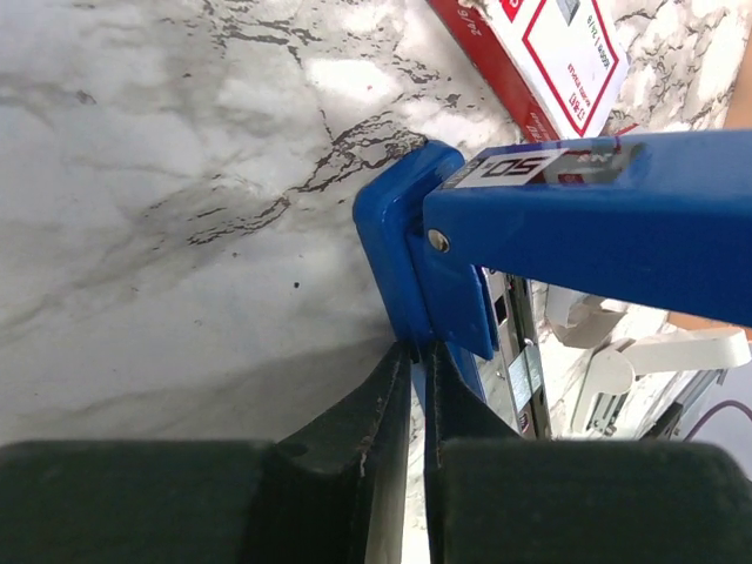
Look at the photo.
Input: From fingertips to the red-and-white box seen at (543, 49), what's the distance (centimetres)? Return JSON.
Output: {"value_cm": 9}
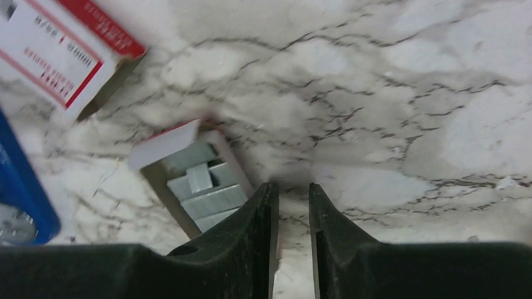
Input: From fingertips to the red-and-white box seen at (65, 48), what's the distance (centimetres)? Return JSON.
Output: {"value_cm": 10}
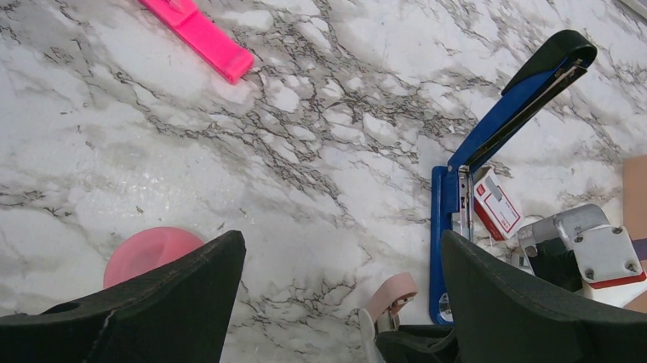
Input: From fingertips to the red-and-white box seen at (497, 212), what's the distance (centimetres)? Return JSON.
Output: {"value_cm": 27}
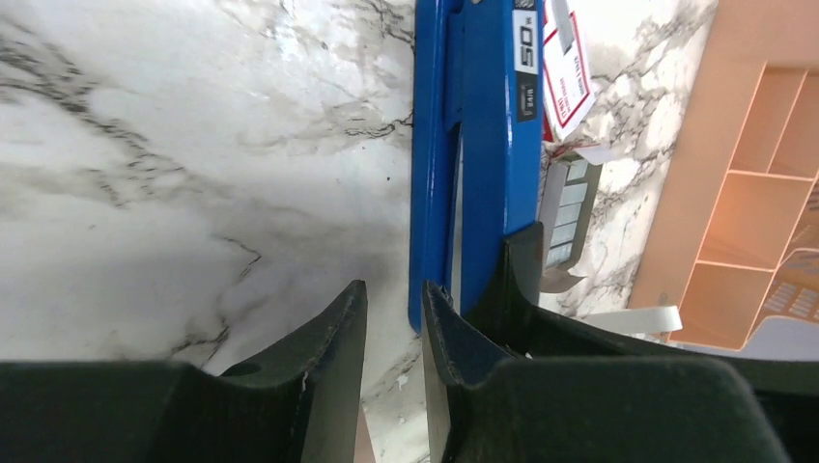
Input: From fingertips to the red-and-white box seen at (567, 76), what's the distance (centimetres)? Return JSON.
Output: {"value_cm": 13}
